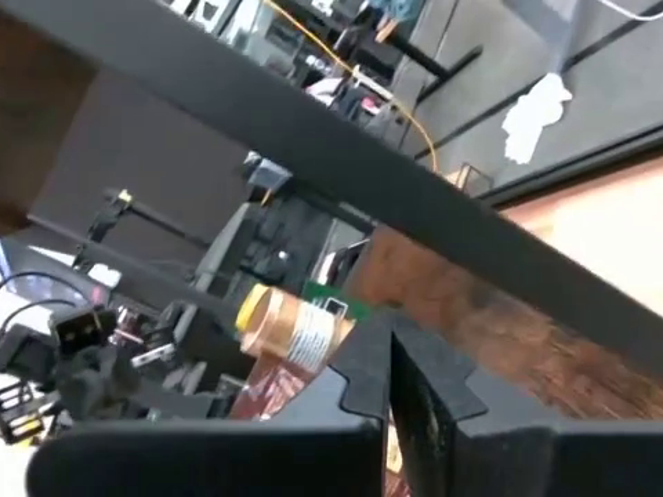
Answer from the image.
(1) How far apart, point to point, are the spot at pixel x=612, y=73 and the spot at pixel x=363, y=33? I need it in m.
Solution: Just about 1.516 metres.
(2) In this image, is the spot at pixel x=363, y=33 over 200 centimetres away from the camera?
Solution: Yes.
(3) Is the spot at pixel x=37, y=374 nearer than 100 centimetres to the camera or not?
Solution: Yes.
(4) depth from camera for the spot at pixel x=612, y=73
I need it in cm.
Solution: It's roughly 170.1 centimetres from the lens.
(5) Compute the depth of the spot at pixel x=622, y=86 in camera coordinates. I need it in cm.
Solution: Somewhere near 162.1 centimetres.
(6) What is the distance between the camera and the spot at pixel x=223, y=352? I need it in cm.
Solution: About 118.2 centimetres.
